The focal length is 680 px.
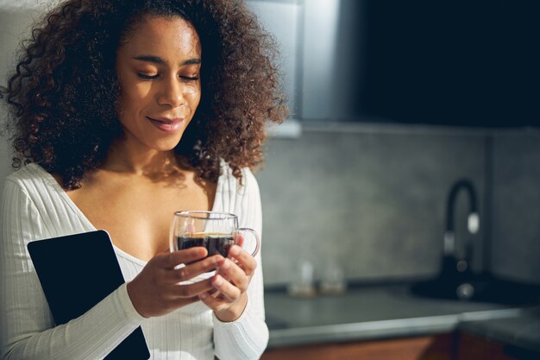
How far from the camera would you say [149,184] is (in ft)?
4.48

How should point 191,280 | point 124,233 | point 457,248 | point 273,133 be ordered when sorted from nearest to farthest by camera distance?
1. point 191,280
2. point 124,233
3. point 273,133
4. point 457,248

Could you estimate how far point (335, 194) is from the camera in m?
2.72

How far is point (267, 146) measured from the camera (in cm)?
255

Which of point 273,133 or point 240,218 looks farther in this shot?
point 273,133

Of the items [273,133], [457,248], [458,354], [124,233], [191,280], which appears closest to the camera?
[191,280]

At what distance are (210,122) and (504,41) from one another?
57.4 inches

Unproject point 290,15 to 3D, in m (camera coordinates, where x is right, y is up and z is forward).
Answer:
(0.06, 0.52, 2.13)

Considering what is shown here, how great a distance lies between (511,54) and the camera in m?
2.45

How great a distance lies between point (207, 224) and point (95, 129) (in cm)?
37

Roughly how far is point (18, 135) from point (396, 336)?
4.49 ft

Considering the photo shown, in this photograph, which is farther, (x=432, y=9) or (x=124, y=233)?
(x=432, y=9)

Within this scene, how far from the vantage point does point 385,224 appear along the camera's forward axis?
2.82 meters

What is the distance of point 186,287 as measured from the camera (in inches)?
40.5

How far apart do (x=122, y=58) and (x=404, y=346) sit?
1406mm

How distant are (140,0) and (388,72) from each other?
125 cm

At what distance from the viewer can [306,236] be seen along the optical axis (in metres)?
2.67

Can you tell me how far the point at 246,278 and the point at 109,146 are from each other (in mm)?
450

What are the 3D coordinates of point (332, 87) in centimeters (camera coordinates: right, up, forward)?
(21, 31, 225)

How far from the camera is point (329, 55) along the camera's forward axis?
2236 mm

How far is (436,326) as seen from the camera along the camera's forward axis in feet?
7.30

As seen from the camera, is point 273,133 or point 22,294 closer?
point 22,294

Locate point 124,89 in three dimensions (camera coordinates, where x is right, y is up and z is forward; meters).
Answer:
(-0.27, 0.17, 1.25)
